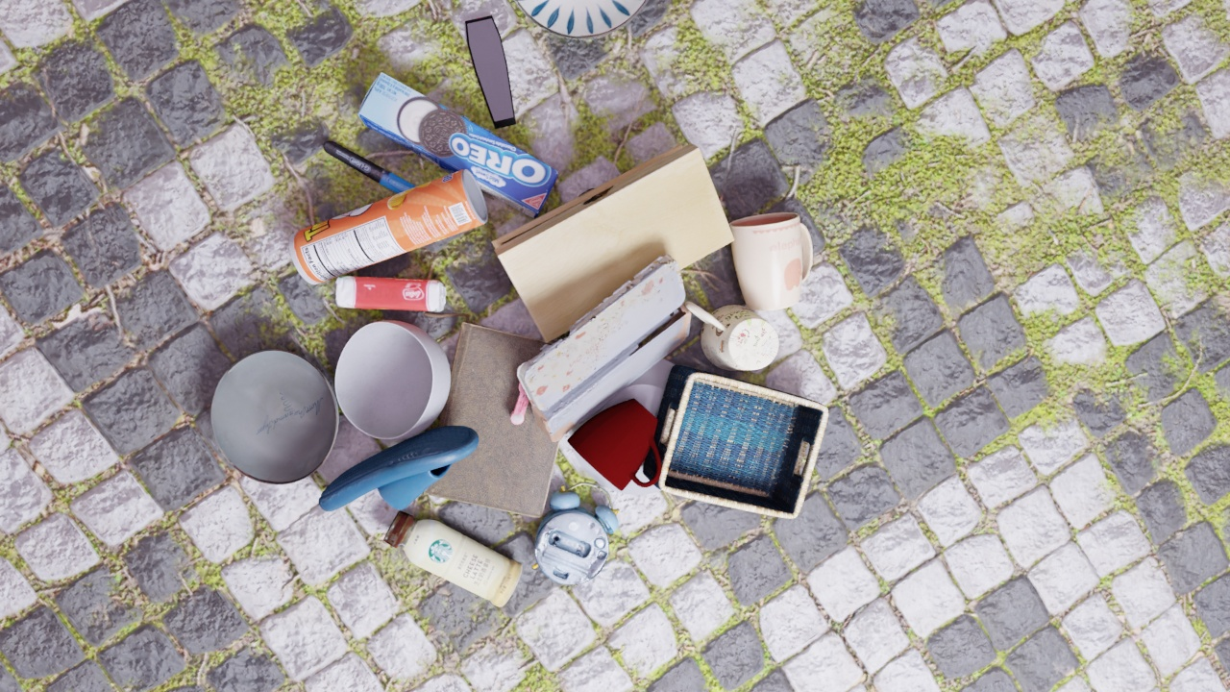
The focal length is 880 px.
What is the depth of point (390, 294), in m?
0.978
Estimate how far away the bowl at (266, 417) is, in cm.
100.1
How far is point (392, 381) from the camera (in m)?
0.970
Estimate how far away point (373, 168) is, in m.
1.003
